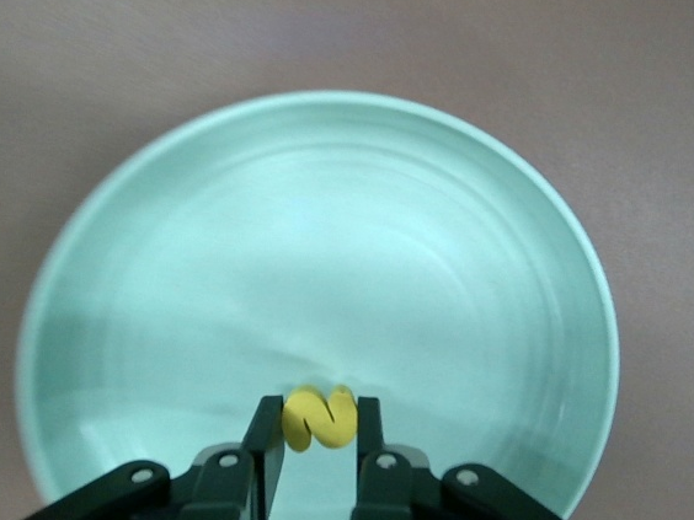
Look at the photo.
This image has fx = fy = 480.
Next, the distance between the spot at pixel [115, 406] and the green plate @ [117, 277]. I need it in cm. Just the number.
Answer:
4.8
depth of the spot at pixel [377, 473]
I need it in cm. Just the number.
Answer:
11.4
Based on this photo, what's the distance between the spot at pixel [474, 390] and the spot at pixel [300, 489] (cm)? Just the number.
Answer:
7.9
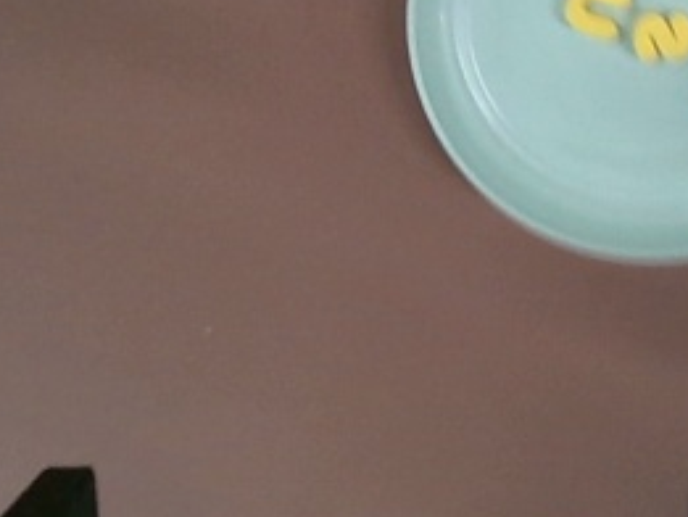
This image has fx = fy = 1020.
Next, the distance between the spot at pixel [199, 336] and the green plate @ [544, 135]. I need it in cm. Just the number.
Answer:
20.2
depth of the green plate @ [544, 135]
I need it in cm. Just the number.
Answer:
43.3
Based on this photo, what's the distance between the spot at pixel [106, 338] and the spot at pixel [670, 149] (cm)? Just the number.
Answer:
29.4
